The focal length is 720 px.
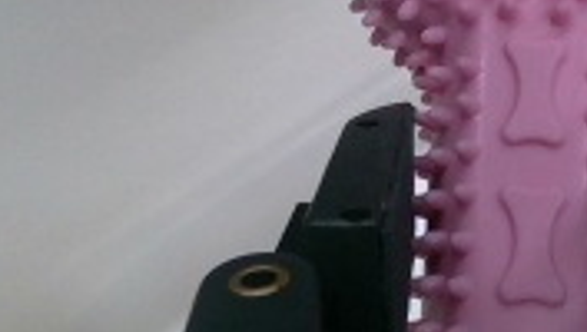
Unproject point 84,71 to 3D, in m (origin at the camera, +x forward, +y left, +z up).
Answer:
(0.227, 0.059, 0.028)

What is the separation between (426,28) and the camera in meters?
0.089

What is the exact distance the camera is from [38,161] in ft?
0.793

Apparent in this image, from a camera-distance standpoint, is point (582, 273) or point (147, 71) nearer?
point (582, 273)

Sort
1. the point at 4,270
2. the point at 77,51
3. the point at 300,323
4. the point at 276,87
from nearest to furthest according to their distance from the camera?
the point at 300,323, the point at 77,51, the point at 4,270, the point at 276,87

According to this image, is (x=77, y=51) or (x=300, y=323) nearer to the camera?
(x=300, y=323)

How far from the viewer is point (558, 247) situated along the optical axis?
7.6 cm

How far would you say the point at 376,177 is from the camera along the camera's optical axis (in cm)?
8.3

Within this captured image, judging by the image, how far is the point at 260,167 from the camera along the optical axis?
30.3 cm

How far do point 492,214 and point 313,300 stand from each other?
2.4 centimetres

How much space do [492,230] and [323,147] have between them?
0.226 meters

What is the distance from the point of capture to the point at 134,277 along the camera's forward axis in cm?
29.4

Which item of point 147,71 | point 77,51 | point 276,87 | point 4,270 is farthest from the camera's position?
point 276,87

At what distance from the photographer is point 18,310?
0.274m

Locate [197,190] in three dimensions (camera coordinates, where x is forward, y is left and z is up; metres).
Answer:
(0.299, 0.036, -0.009)

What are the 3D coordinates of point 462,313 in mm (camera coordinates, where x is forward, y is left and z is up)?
(76, -18, -16)

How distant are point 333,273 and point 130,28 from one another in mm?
166

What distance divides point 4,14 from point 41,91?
0.100ft

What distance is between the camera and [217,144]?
28.9cm

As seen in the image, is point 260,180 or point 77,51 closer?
point 77,51

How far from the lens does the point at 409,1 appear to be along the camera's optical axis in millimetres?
88

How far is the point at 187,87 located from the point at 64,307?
0.095m
